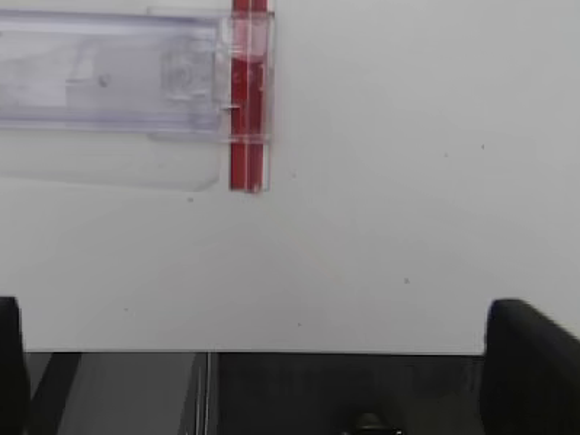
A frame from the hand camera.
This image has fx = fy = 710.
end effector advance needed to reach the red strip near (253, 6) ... 0.110 m
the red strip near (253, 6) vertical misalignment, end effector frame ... up 0.040 m
